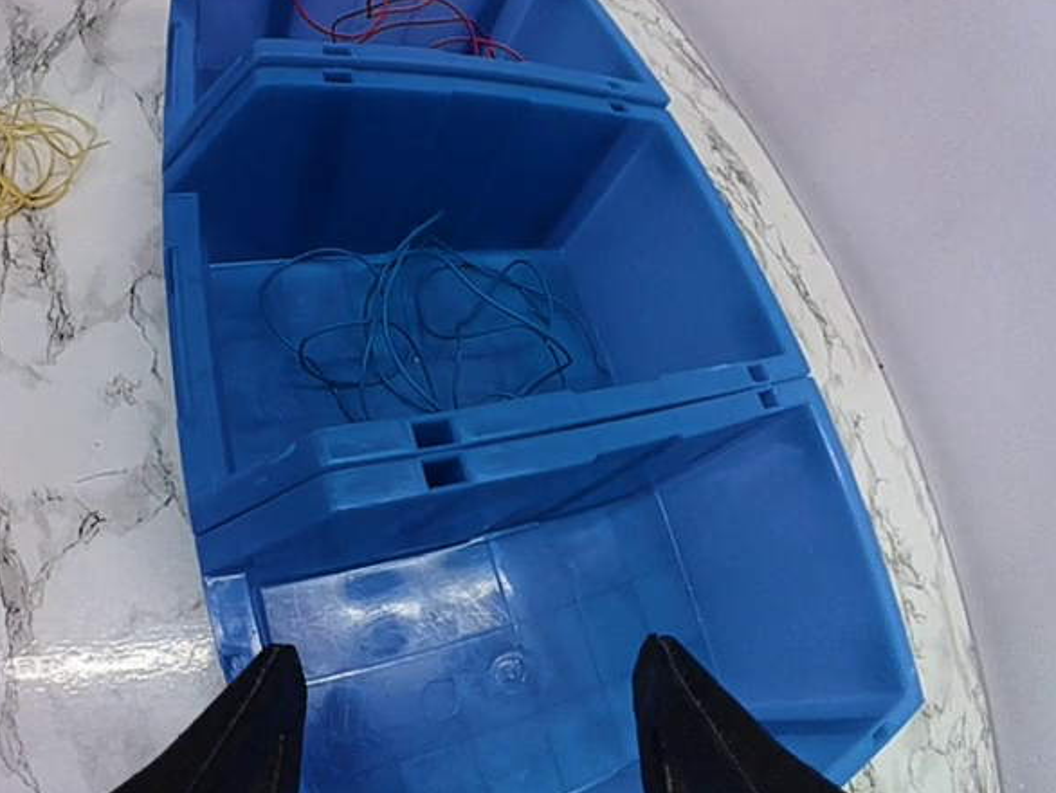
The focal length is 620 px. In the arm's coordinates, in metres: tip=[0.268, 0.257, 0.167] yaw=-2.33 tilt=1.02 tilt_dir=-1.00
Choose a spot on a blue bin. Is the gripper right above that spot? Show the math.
Blue bin: pixel (467, 599)
Spot straight below the gripper: (329, 676)
Gap right in the image ≈ 0.059 m
Gap up in the image ≈ 0.035 m
Image right, in the arm's axes = (cos(yaw), sin(yaw)) = (cos(-2.33), sin(-2.33)) = (-0.688, -0.725)
Image up, in the arm's axes = (-sin(yaw), cos(yaw)) = (0.725, -0.688)
Move = gap right · image right + gap up · image up = 0.059 · (-0.688, -0.725) + 0.035 · (0.725, -0.688) = (-0.015, -0.067) m
Goal = tip + move = (0.268, 0.257) + (-0.015, -0.067) = (0.253, 0.190) m
Length of the move = √((-0.015)² + (-0.067)²) = 0.069 m
Lined up (within 0.02 m)? 0.069 ≥ 0.02, so no
